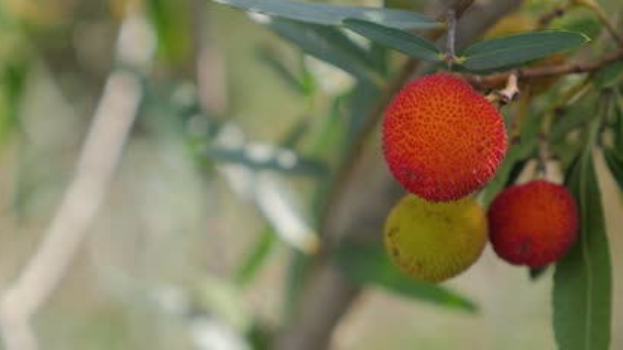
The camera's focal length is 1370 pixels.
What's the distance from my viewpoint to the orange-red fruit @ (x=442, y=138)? I'd estimate 218 mm.
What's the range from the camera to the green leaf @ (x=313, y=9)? 221 mm or so.
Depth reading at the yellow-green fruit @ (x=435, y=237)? Close to 248 mm.
